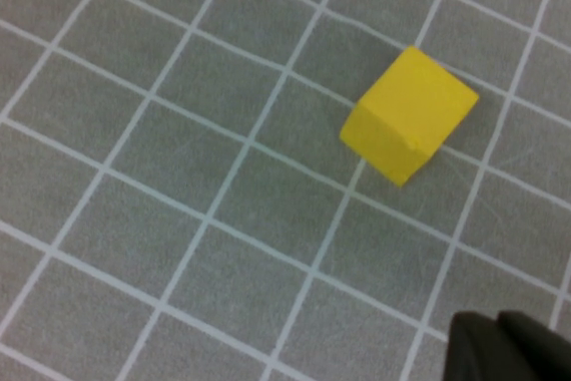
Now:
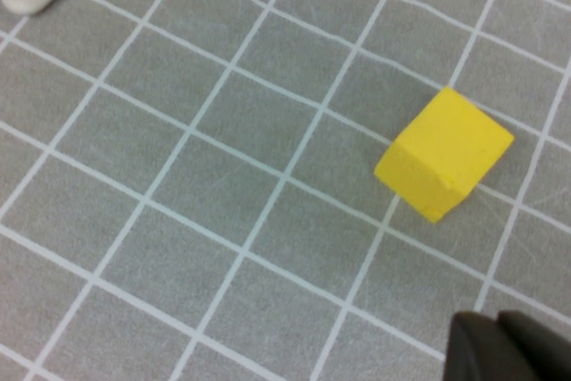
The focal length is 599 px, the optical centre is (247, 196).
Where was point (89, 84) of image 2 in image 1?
[42, 49]
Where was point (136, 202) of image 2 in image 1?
[95, 170]
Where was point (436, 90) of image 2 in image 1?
[400, 51]
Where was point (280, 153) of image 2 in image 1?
[244, 118]
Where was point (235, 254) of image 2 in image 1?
[199, 222]
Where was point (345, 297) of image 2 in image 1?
[311, 263]
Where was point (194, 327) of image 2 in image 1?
[158, 297]
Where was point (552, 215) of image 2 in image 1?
[518, 175]
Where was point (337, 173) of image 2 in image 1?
[302, 138]
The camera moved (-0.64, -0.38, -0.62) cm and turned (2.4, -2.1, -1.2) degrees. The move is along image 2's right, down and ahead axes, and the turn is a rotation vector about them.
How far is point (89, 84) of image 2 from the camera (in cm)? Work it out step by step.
Same point in image 1: (42, 49)
Lens distortion: small
Corrected for the turn = (42, 49) rotated by (-2.4, 2.1, 1.2) degrees = (71, 73)
Parallax in x = 71 - 89 = -18 px
Pixels from centre = 71 - 247 = -176 px
Depth = (focal length * move right - pixels from centre * move ahead) / parallax = (599 * (-0.64) - (-176) * (-0.62)) / (-18) = (-383.36 - 109.12) / (-18) = -492.48 / (-18) = 27.4 cm
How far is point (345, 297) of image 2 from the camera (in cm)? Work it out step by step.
Same point in image 1: (311, 263)
Lens distortion: small
Corrected for the turn = (311, 263) rotated by (-2.4, 2.1, 1.2) degrees = (332, 290)
Parallax in x = 332 - 345 = -13 px
Pixels from centre = 332 - 247 = 85 px
Depth = (focal length * move right - pixels from centre * move ahead) / parallax = (599 * (-0.64) - 85 * (-0.62)) / (-13) = (-383.36 - (-52.7)) / (-13) = -330.66 / (-13) = 25.4 cm
